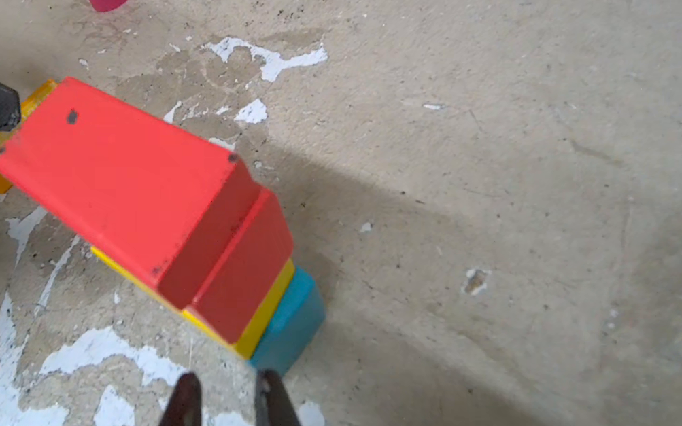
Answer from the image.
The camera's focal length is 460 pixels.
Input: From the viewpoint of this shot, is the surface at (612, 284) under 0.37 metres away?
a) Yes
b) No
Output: a
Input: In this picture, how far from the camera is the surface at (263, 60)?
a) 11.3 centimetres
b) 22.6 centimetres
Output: b
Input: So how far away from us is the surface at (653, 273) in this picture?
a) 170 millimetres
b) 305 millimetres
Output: a
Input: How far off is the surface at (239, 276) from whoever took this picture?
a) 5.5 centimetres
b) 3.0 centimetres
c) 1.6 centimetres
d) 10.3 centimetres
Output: d
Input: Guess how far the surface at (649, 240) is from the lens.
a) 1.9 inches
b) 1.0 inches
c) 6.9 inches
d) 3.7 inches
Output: c
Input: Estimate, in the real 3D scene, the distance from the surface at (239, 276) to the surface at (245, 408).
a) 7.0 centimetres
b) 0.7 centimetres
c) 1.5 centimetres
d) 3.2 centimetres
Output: a
